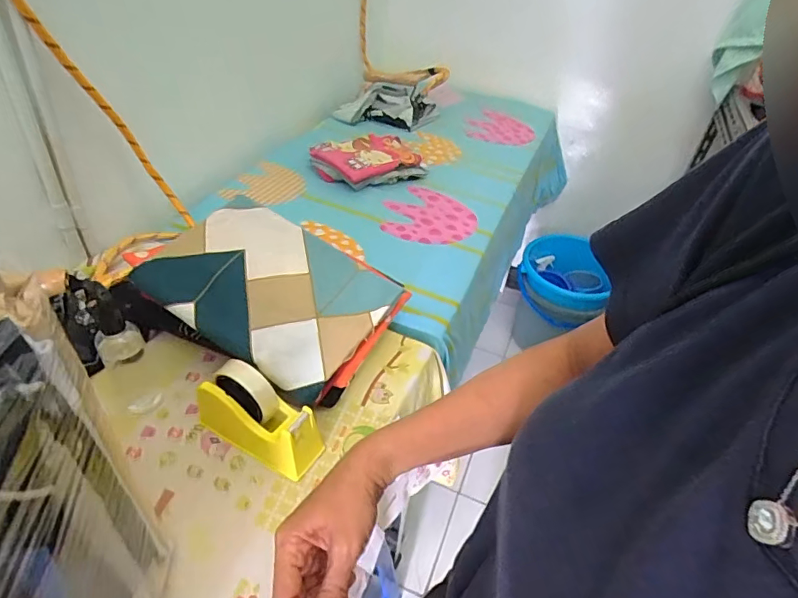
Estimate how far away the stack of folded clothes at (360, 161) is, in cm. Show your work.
Opposite edges: (317, 171), (416, 152)
Real span ≈ 24.7 cm
Apparent span = √((416 - 317)² + (171 - 152)²) = 101 px
Focal length ≈ 490 px
Distance from the camera = focal length × real span / apparent span = 490 × 24.7 / 101 = 119.8 cm
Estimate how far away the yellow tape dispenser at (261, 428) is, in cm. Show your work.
Opposite edges: (203, 381), (315, 461)
Real span ≈ 16.7 cm
Apparent span = √((315 - 203)² + (461 - 381)²) = 138 px
Distance from the camera = focal length × real span / apparent span = 490 × 16.7 / 138 = 59.3 cm
